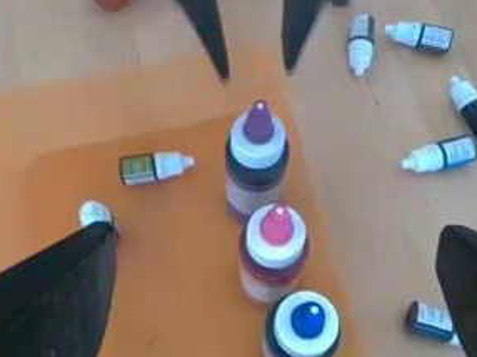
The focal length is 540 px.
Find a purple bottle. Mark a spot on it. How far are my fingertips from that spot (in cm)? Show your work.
Where the fingertips would meet: pixel (278, 257), depth ≈ 10.9 cm
Purple bottle: pixel (256, 147), depth ≈ 27.6 cm
Ahead = object depth − fingertip depth = 27.6 − 10.9 = 16.7 cm
Right of the fingertips ≈ 0.5 cm
Down from the fingertips ≈ -2.7 cm
Straight-line distance = √(ahead² + right² + down²) = √(16.7² + 0.5² + (-2.7)²) = 16.9 cm
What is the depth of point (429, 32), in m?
0.396
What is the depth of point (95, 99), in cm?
39.8
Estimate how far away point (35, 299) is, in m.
0.072
